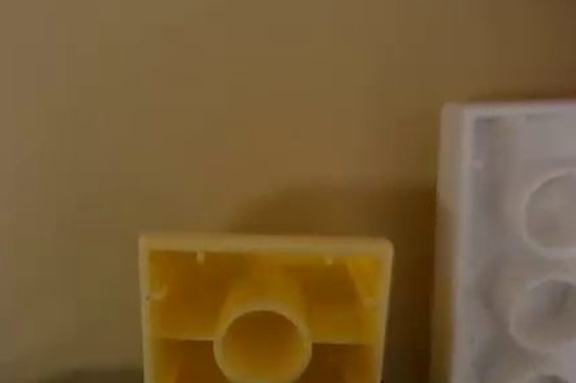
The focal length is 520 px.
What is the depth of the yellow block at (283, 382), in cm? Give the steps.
True size: about 3.3 cm
Edge pixels: (145, 382), (380, 382)
Size in pixels = 380 - 145 = 235 px
Distance = focal length * true size / size in pixels = 520 * 3.3 / 235 = 7.3 cm
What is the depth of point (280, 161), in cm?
8.9
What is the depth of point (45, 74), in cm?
8.6
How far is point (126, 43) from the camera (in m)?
0.084
